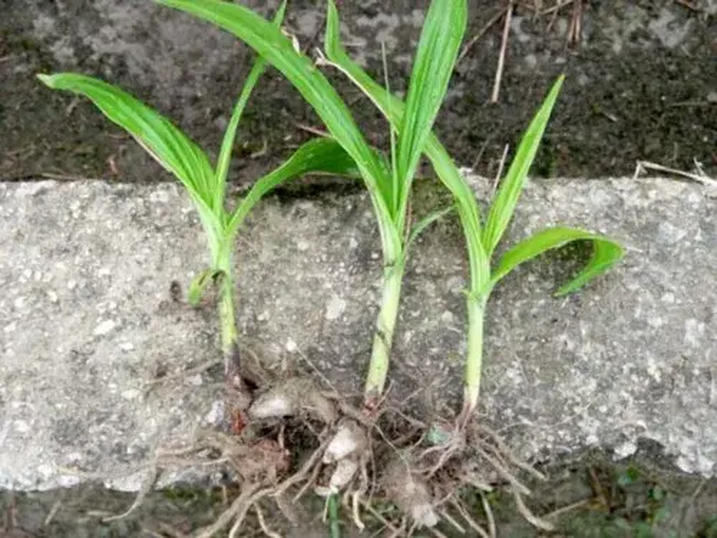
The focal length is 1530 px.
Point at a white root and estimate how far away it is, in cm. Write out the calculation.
Location: (293, 402)
Opposite edges: (251, 405), (330, 402)
Apparent size = √((330 − 251)² + (405 − 402)²) = 79 px
Real size ≈ 3.3 cm
Distance from the camera = focal length × real size ÷ apparent size = 1530 × 3.3 ÷ 79 = 63.9 cm
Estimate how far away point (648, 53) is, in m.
0.750
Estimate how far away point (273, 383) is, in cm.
65.4
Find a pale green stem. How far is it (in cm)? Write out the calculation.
Location: (383, 333)
Opposite edges: (370, 405), (396, 263)
Apparent size = √((396 − 370)² + (405 − 263)²) = 144 px
Real size ≈ 6.1 cm
Distance from the camera = focal length × real size ÷ apparent size = 1530 × 6.1 ÷ 144 = 64.8 cm
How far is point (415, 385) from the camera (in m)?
0.665
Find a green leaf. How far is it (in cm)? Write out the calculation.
Location: (518, 172)
Opposite edges: (486, 251), (559, 76)
Apparent size = √((559 − 486)² + (251 − 76)²) = 190 px
Real size ≈ 7.9 cm
Distance from the camera = focal length × real size ÷ apparent size = 1530 × 7.9 ÷ 190 = 63.6 cm
